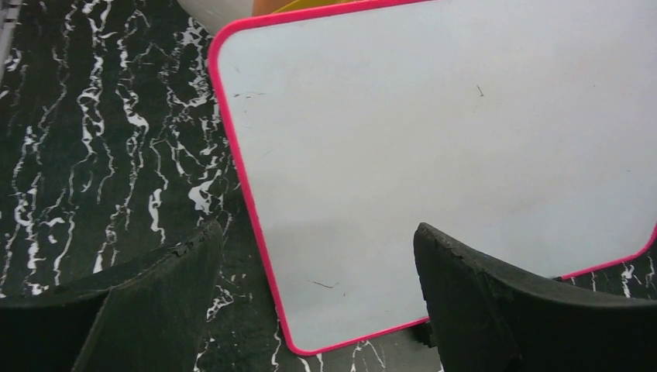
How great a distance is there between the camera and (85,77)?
447 millimetres

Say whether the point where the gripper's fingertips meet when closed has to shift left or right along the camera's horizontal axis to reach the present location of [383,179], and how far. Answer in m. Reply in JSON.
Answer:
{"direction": "right", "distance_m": 0.048}

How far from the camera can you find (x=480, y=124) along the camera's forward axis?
0.831ft

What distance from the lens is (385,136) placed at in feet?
0.788

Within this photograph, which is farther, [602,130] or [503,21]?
[602,130]

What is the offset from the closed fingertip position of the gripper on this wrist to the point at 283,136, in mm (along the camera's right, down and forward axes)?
(-24, -53, 74)

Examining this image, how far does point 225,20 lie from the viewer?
32.1 cm

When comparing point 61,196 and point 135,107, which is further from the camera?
point 135,107

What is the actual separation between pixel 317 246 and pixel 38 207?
0.339m

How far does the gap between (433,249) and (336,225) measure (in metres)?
0.147

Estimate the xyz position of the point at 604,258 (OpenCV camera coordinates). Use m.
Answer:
(0.311, 0.076, 0.364)

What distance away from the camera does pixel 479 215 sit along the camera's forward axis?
0.965 feet

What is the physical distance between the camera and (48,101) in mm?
429

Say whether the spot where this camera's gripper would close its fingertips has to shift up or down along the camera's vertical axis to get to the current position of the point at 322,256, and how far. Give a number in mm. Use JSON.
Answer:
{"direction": "down", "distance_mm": 37}

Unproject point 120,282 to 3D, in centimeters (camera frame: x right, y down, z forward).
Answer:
(-4.9, 2.3, 8.1)

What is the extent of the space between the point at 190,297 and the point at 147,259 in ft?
0.070

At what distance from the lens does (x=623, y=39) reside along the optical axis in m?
0.248

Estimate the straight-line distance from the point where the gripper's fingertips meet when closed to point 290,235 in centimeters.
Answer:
11.4

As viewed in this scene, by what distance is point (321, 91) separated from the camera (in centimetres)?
21.6

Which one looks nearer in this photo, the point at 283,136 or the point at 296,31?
the point at 296,31

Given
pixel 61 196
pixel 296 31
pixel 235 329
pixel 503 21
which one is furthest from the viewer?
pixel 61 196

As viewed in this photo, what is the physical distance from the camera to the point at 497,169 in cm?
27.6

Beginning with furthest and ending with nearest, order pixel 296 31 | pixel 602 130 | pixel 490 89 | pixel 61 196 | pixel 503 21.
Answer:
pixel 61 196
pixel 602 130
pixel 490 89
pixel 503 21
pixel 296 31

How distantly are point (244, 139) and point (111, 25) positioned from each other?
42.3cm

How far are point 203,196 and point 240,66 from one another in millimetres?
237

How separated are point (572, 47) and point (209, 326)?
0.403 m

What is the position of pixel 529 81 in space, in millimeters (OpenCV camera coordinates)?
(154, -80, 247)
